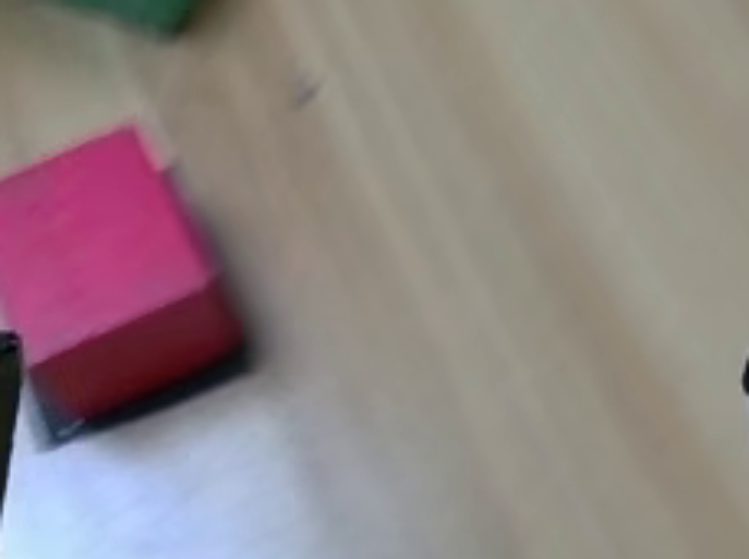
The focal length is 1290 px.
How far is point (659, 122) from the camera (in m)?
0.290
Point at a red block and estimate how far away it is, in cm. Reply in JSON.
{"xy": [93, 256], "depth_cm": 25.0}
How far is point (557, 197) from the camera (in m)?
0.286
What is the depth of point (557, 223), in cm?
28.4
